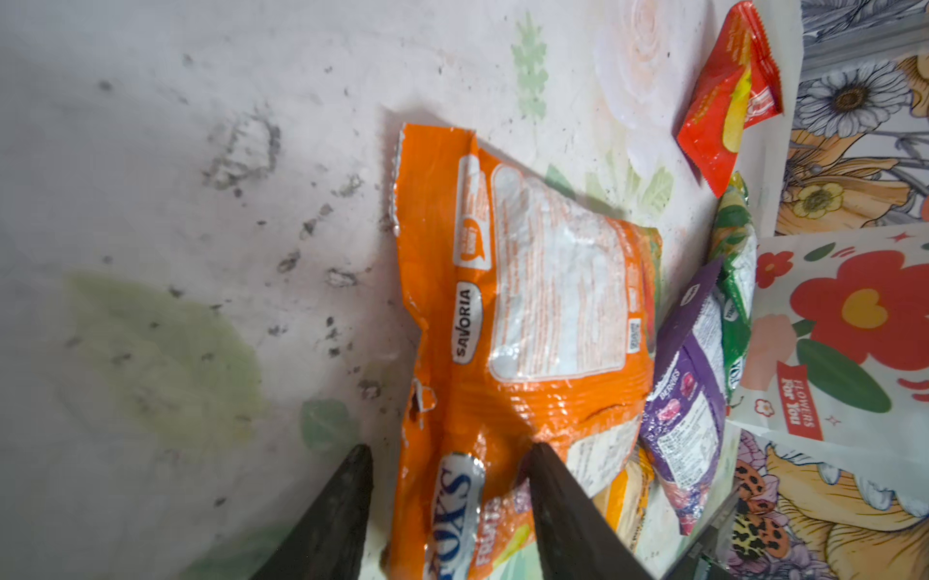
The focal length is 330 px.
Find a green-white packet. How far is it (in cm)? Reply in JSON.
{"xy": [733, 244], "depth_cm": 25.1}
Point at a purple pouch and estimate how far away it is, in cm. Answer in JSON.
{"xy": [685, 405], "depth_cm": 21.6}
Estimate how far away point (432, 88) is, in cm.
9.5
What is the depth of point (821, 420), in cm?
27.2
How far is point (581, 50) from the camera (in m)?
0.139
